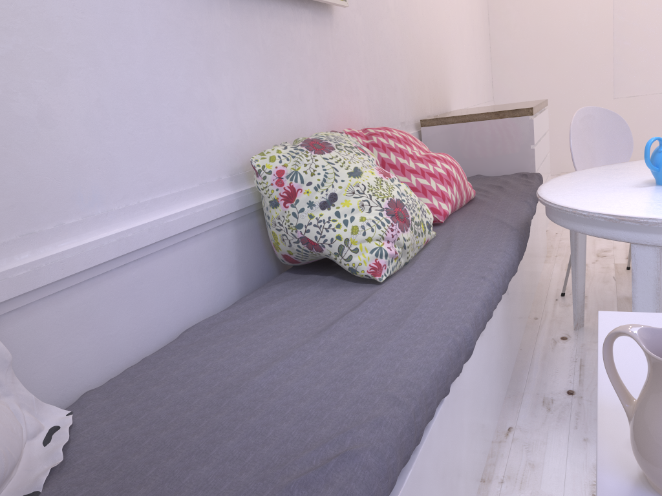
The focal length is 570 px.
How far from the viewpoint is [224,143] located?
5.75 ft

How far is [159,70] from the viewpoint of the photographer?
150cm

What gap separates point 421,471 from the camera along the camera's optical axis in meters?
1.03

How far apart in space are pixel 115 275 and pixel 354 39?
71.2 inches

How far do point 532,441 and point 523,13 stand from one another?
17.3 ft

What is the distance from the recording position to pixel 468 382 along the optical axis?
1.38m

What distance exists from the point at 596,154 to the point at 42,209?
240cm

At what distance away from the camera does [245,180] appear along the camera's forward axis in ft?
6.06

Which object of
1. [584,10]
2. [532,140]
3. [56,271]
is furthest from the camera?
[584,10]

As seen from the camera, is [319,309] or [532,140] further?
[532,140]

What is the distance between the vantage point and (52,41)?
121cm

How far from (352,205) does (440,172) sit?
0.75 metres

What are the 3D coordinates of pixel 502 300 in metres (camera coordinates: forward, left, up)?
(1.87, -0.56, -0.17)

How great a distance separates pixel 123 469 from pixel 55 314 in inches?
17.2

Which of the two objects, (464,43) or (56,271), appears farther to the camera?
(464,43)

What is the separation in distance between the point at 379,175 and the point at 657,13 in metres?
5.08

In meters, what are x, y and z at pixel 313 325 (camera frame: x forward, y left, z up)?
(1.41, 0.04, -0.19)

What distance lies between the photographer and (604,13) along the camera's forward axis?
18.1 ft

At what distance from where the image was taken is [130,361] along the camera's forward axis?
1397mm

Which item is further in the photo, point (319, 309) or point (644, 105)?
point (644, 105)

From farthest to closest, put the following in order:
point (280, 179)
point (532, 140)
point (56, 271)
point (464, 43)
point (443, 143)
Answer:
point (464, 43), point (443, 143), point (532, 140), point (280, 179), point (56, 271)

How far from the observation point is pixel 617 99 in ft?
18.6

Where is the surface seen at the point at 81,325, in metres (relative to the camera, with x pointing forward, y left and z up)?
(1.27, 0.55, -0.17)
